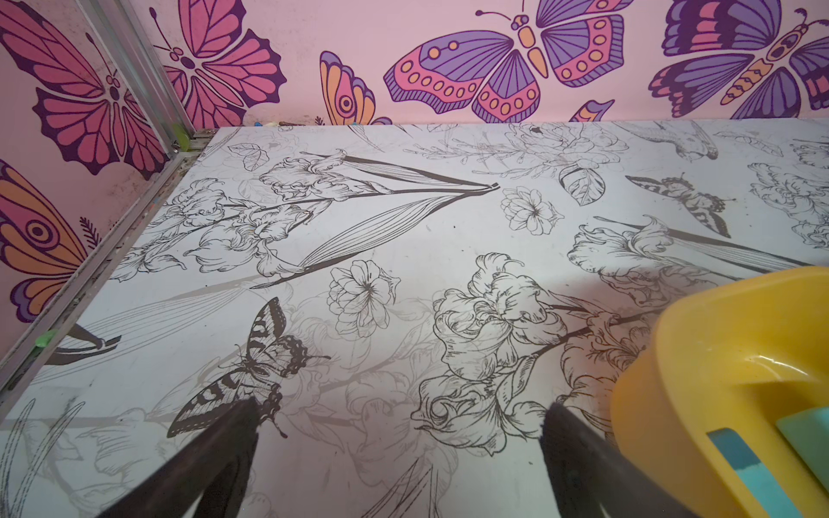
**Question:** How far must I translate sideways so my jaws align with the yellow tray at pixel (732, 367)?
Options: left by 20.3 cm | right by 20.3 cm
**Answer:** right by 20.3 cm

**Question:** Quick one: depth of the yellow tray at pixel (732, 367)?
Options: 38.3 cm | 18.0 cm | 81.6 cm | 173.7 cm
**Answer:** 18.0 cm

